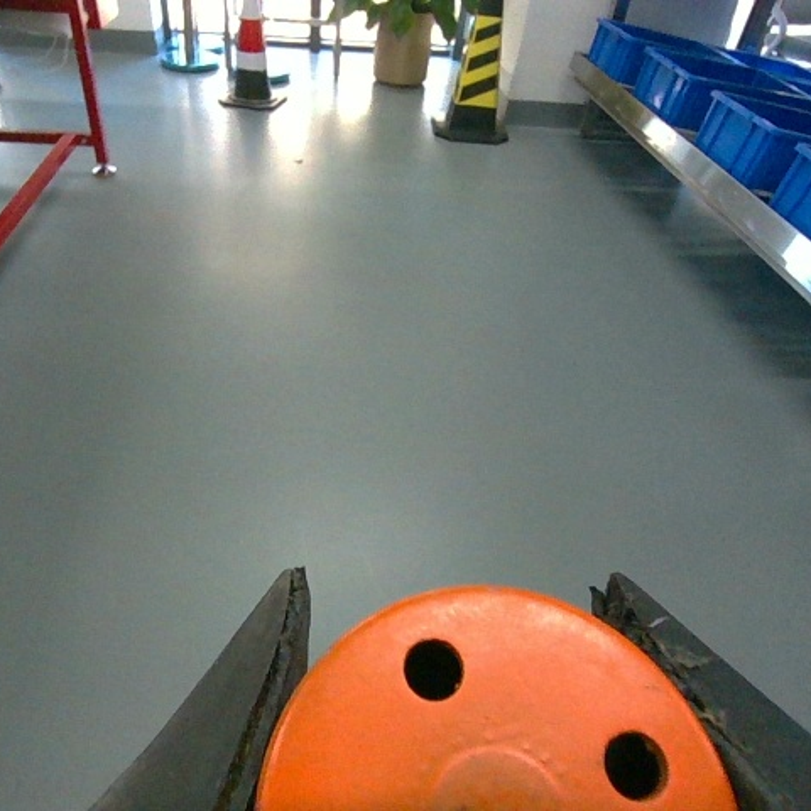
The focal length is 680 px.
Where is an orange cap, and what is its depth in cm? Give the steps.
Position in the image: (477, 696)
Opposite edges: (293, 698), (683, 698)
Size in the image = 683 − 293 = 390 px
Actual size ≈ 4.0 cm
Distance from the camera = focal length × actual size ÷ size in the image = 680 × 4.0 ÷ 390 = 7.0 cm
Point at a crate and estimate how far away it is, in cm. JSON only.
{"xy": [674, 83], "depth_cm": 229.1}
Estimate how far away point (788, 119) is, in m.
2.176
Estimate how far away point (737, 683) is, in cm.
7.5
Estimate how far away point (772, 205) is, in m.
1.831
